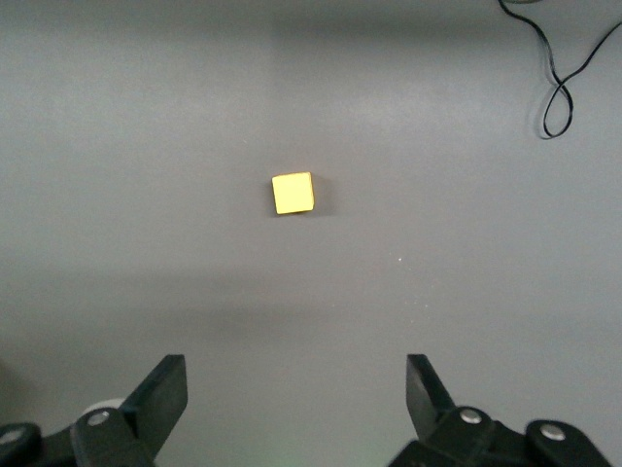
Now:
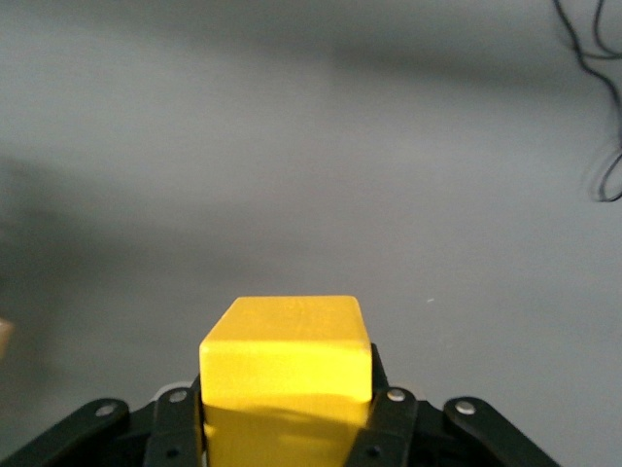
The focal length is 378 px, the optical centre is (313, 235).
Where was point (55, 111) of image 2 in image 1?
[12, 114]
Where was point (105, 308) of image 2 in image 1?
[77, 310]
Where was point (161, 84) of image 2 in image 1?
[112, 76]
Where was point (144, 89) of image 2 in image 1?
[96, 83]
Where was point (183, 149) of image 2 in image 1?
[139, 136]
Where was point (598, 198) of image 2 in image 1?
[544, 136]
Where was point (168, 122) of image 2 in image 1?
[122, 112]
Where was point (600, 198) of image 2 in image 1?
[546, 136]
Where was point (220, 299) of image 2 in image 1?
[191, 284]
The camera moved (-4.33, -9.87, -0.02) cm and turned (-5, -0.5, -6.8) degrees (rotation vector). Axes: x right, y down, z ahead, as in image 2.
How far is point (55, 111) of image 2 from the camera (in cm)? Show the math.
In image 1: (12, 114)
Lens distortion: small
Without the rotation = (12, 114) rotated by (5, 0.5, 6.8) degrees = (25, 41)
Disparity in y = 41 - 111 = -70 px
Pixels from centre = 41 - 235 = -194 px
Depth = (focal length · move down - pixels from centre · move ahead) / disparity = (378 · (-9.87) - (-194) · (-0.02)) / (-70) = (-3730.86 - 3.88) / (-70) = -3734.74 / (-70) = 53.4 cm
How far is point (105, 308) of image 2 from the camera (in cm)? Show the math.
In image 1: (77, 310)
Lens distortion: small
Without the rotation = (77, 310) rotated by (5, 0.5, 6.8) degrees = (79, 248)
Disparity in y = 248 - 308 = -60 px
Pixels from centre = 248 - 235 = 13 px
Depth = (focal length · move down - pixels from centre · move ahead) / disparity = (378 · (-9.87) - 13 · (-0.02)) / (-60) = (-3730.86 - (-0.26)) / (-60) = -3730.6 / (-60) = 62.2 cm
